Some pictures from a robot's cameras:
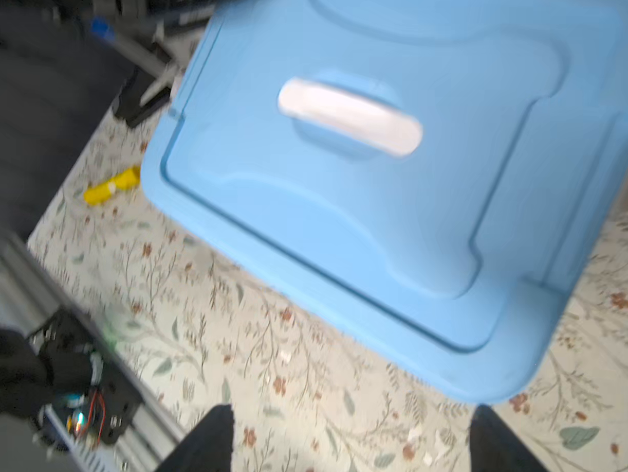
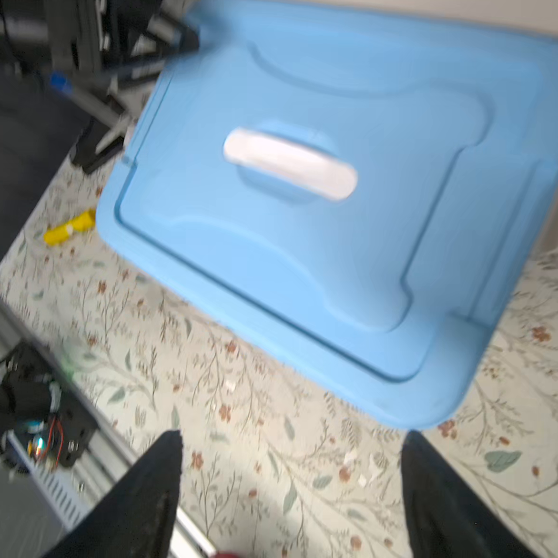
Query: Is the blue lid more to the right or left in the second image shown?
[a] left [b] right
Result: [b]
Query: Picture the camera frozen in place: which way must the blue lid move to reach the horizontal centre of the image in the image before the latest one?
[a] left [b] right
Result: [a]
